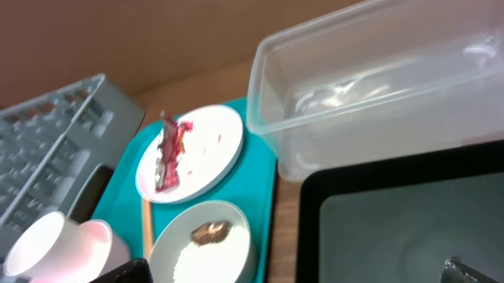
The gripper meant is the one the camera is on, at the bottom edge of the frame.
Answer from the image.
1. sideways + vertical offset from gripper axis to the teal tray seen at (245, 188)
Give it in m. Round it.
left: 0.07 / down: 0.12
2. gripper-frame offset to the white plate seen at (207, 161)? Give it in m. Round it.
left: 0.13 / down: 0.11 / forward: 0.34
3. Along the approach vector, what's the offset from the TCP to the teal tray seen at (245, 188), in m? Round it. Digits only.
0.28
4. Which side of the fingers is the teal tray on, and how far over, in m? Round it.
left: 0.07
